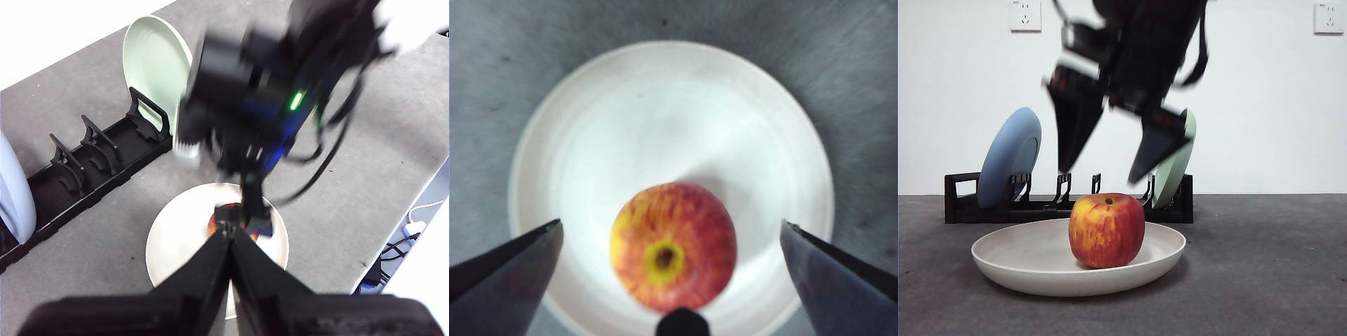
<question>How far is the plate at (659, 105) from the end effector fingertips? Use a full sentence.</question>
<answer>The plate at (659, 105) sits 4.3 in from the gripper's fingertips.</answer>
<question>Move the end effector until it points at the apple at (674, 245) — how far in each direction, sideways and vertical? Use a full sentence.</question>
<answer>Lining up the fingers on the apple at (674, 245) means moving them 0.1 in to the left and 0.8 in down.</answer>
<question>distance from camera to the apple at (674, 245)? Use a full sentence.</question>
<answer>The camera is separated from the apple at (674, 245) by 6.2 in.</answer>
